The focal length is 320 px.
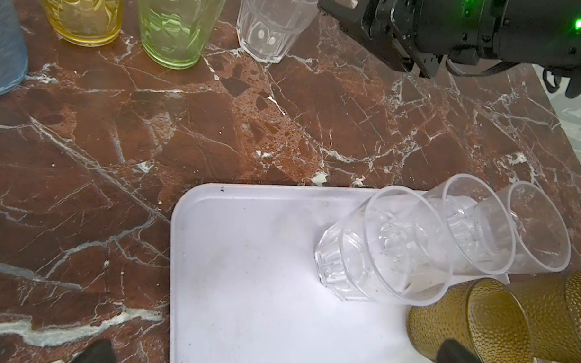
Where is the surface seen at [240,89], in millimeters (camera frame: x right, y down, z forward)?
(-55, -94, 344)

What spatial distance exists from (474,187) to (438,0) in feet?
0.54

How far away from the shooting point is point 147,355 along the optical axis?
225 millimetres

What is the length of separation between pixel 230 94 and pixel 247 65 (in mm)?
48

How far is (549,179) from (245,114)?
52.1cm

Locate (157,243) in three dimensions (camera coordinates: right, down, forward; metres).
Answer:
(-0.107, 0.047, 0.253)

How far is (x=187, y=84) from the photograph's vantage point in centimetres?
31.8

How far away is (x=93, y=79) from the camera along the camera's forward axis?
28.0cm

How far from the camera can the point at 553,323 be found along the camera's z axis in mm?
286

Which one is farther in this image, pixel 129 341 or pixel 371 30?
pixel 371 30

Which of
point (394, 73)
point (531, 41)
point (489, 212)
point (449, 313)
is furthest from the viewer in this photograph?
point (394, 73)

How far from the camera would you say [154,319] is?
0.770 ft

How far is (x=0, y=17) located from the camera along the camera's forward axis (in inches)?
8.00

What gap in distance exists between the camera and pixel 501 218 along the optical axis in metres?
0.31

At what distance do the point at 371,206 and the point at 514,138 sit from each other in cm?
43.9

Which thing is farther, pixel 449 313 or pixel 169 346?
pixel 449 313

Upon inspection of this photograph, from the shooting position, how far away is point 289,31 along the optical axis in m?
0.33

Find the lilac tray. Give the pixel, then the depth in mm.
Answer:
[269,314], 269 mm
